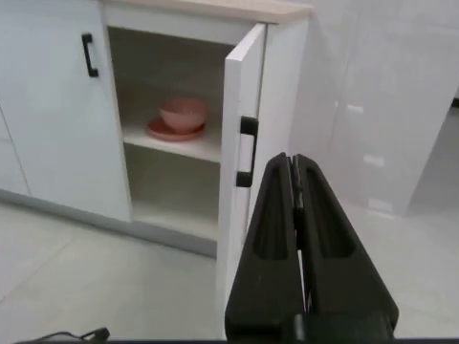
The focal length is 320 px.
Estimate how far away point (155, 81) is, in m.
1.248
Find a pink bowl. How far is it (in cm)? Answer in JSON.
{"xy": [185, 120], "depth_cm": 90.6}
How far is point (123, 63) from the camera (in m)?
1.234
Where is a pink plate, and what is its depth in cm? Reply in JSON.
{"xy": [160, 130], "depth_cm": 92.8}
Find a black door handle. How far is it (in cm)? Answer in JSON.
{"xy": [87, 37], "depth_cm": 74.4}
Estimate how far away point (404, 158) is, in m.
1.384
